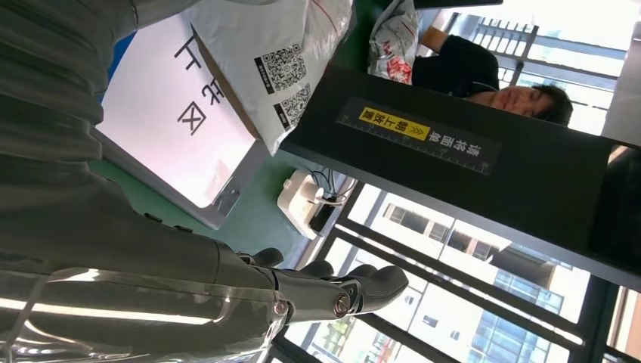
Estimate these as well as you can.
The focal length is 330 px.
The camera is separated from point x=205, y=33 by 311 millimeters.
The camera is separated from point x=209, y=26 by 309 millimeters.
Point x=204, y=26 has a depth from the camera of 308 millimeters.
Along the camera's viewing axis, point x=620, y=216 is 326 millimeters out.
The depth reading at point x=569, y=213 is 337 millimeters.
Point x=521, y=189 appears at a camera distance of 359 millimeters.
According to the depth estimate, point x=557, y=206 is 343 millimeters from the camera.
